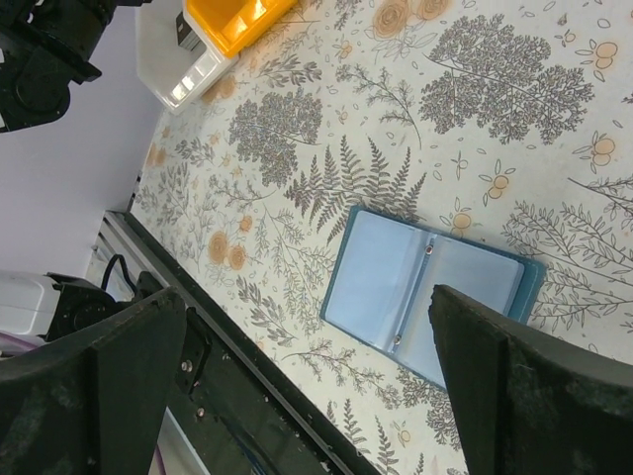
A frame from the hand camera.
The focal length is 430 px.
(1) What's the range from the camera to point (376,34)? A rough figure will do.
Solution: Approx. 38 cm.
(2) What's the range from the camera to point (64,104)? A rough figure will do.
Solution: Approx. 42 cm.
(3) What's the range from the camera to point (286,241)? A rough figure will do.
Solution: Approx. 43 cm.
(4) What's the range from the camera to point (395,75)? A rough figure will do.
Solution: Approx. 36 cm.
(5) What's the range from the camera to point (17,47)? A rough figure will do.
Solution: Approx. 39 cm.
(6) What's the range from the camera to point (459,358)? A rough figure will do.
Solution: Approx. 12 cm.
